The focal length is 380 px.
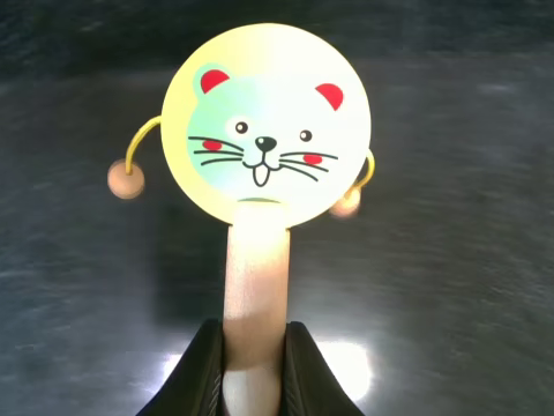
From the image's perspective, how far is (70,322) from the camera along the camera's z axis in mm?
169

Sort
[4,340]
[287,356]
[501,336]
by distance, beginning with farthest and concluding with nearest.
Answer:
[501,336] > [4,340] > [287,356]

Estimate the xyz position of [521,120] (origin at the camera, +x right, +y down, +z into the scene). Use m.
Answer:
(0.133, -0.047, 0.214)

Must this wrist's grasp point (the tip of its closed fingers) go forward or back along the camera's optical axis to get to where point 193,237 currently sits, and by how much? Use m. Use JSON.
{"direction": "forward", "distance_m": 0.082}

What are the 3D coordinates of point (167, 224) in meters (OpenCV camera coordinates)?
(-0.053, 0.008, 0.179)

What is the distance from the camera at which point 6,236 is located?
16.7 cm

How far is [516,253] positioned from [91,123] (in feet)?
0.741

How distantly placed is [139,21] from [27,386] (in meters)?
0.182

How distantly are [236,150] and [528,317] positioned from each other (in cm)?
19.0

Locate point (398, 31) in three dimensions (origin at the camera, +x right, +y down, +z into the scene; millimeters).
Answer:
(64, -94, 206)

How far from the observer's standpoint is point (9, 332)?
0.539 ft

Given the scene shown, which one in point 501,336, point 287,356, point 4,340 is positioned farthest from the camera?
point 501,336

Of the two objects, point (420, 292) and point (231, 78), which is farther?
point (420, 292)

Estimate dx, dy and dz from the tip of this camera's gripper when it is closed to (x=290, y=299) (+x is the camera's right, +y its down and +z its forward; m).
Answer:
(0.012, 0.013, 0.085)

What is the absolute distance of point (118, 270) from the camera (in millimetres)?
173

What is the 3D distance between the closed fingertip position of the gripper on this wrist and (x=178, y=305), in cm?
8.9

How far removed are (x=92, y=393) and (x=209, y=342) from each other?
12.1 centimetres

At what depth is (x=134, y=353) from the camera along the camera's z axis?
0.171 metres

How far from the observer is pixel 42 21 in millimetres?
179

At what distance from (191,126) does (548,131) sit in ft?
0.694

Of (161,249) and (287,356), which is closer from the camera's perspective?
(287,356)

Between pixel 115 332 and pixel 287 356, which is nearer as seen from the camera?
pixel 287 356

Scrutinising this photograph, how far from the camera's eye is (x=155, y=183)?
0.180 m

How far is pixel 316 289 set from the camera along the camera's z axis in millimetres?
186

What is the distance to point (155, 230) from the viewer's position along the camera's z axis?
6.99 inches

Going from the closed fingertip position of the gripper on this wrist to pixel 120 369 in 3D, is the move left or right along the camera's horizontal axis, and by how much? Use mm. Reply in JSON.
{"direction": "left", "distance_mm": 67}

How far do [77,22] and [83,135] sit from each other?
58mm
